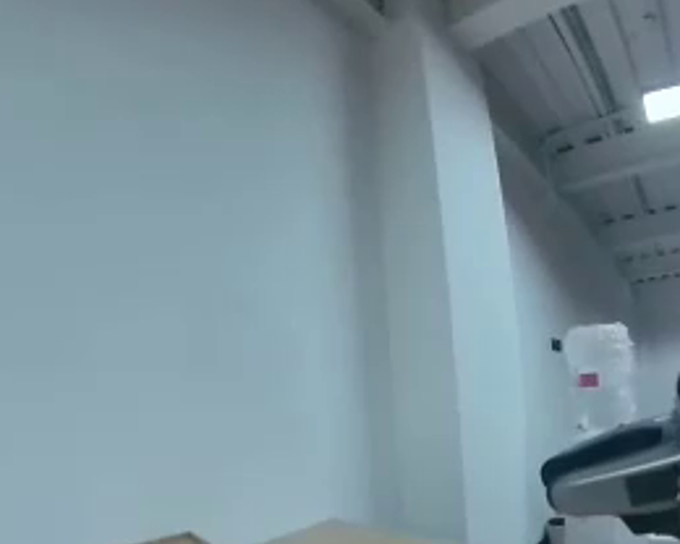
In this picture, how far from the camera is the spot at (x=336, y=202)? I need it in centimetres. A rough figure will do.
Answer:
Approximately 126 cm
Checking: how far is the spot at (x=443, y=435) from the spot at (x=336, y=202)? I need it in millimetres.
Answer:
Approximately 791 mm
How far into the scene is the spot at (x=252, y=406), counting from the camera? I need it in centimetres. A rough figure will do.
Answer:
Approximately 90 cm
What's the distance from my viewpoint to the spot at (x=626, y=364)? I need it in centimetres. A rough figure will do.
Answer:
Approximately 120 cm
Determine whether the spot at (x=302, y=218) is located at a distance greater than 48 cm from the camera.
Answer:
Yes
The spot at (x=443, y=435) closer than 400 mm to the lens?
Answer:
No
